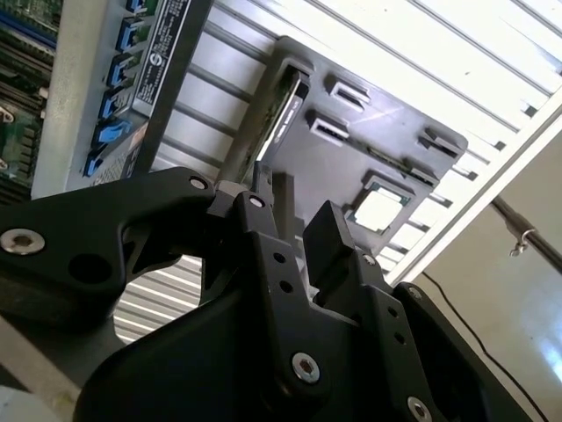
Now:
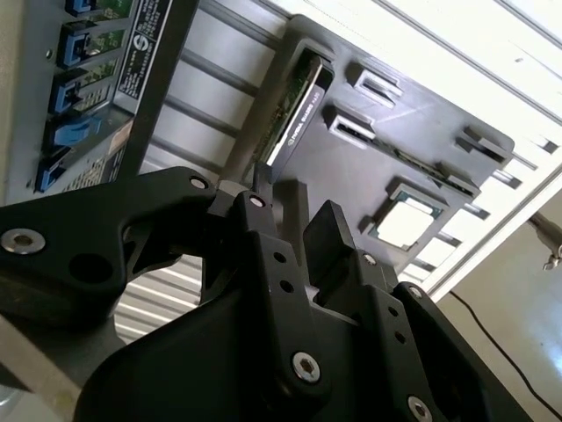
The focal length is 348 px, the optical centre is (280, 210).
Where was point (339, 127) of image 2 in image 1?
[318, 128]
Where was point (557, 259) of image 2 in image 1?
[522, 246]
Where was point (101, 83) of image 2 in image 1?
[124, 92]
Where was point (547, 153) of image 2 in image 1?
[497, 150]
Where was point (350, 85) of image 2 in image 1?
[327, 93]
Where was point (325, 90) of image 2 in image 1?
[303, 99]
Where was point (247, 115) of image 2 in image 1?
[243, 118]
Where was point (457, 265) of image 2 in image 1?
[427, 248]
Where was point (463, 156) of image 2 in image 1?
[425, 153]
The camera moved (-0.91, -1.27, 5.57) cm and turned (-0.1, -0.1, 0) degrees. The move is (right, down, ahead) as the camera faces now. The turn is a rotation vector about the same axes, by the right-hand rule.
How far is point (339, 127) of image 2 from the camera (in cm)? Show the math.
In image 1: (318, 128)
Lens distortion: small
With the camera's turn undone = (318, 128) rotated by (0.1, 0.1, 0) degrees = (319, 127)
Shift in x = 319 − 339 = -20 px
Pixels from centre = 319 − 280 = 39 px
Depth = (focal length × move right − pixels from centre × move ahead) / shift = (348 × (-0.91) − 39 × 5.57) / (-20) = (-316.68 − 217.23) / (-20) = -533.91 / (-20) = 26.7 cm
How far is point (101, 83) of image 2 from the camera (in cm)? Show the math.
In image 1: (124, 92)
Lens distortion: small
With the camera's turn undone = (124, 92) rotated by (0.1, 0.1, 0) degrees = (125, 91)
Shift in x = 125 − 101 = 24 px
Pixels from centre = 125 − 280 = -155 px
Depth = (focal length × move right − pixels from centre × move ahead) / shift = (348 × (-0.91) − (-155) × 5.57) / 24 = (-316.68 − (-863.35)) / 24 = 546.67 / 24 = 22.8 cm
